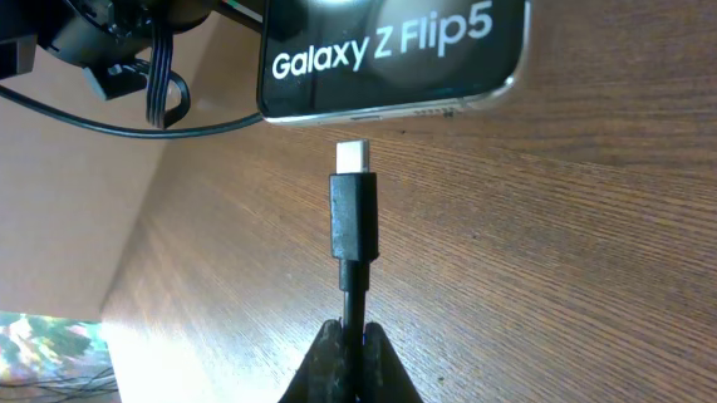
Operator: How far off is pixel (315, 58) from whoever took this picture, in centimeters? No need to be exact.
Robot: Measured from the camera, pixel (315, 58) is 10 centimeters away.
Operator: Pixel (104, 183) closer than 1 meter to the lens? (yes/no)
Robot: Yes
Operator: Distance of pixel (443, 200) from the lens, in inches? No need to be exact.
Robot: Pixel (443, 200) lies at roughly 9 inches from the camera.
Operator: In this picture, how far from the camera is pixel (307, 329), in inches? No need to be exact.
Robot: In camera coordinates, pixel (307, 329) has a depth of 11 inches.
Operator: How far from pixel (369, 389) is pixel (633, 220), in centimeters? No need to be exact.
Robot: Going straight from pixel (633, 220) to pixel (369, 389) covers 14 centimeters.
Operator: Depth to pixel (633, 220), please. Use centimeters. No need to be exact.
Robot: In camera coordinates, pixel (633, 220) has a depth of 16 centimeters.
